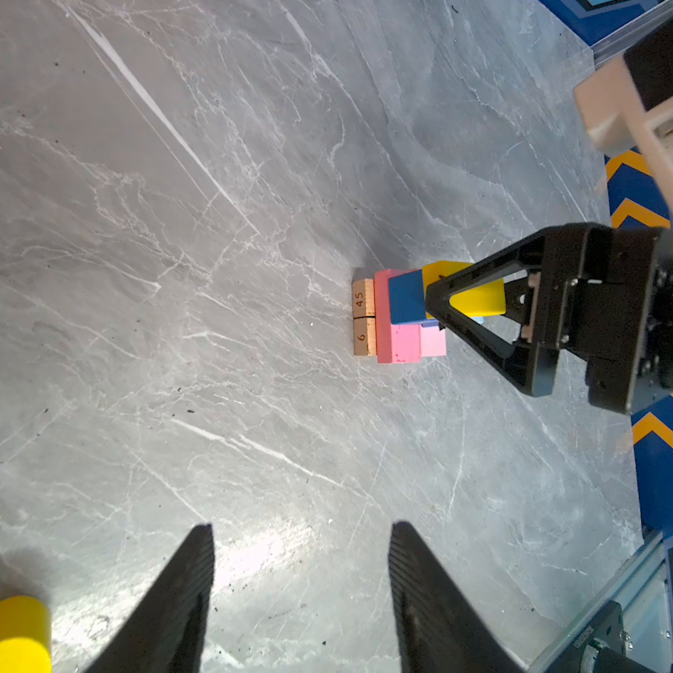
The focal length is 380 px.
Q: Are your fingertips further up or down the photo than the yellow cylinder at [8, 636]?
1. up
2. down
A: 1
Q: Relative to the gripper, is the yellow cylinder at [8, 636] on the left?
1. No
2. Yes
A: 2
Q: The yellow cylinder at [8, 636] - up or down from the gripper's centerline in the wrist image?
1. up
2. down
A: 2
